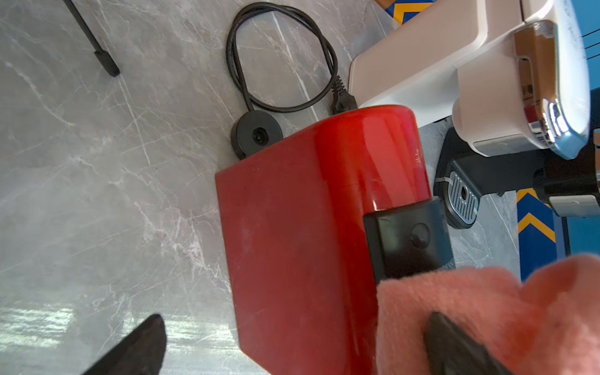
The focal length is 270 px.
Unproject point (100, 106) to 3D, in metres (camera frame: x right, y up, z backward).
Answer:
(-0.182, 0.070, -0.238)

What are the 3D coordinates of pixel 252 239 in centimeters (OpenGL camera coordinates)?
(-4.2, -4.3, -23.5)

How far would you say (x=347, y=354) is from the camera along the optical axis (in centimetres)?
15.6

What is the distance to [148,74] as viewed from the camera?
0.862 feet

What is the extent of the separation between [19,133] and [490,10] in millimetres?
434

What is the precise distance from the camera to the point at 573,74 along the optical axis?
0.737 ft

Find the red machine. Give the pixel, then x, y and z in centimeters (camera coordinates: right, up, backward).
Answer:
(296, 239), at (-0.3, -3.3, -18.5)

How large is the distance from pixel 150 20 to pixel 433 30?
31.4cm

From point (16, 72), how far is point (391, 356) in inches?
12.62

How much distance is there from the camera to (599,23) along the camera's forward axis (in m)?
0.49

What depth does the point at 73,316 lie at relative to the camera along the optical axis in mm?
213

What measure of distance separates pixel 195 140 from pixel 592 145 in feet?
1.66

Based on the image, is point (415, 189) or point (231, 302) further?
point (231, 302)

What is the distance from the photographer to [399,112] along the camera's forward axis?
156mm

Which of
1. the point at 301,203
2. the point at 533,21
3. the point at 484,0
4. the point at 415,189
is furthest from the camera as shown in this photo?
the point at 484,0

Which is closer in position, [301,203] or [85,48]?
[301,203]

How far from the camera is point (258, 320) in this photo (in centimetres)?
24.0

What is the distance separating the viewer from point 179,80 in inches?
10.95
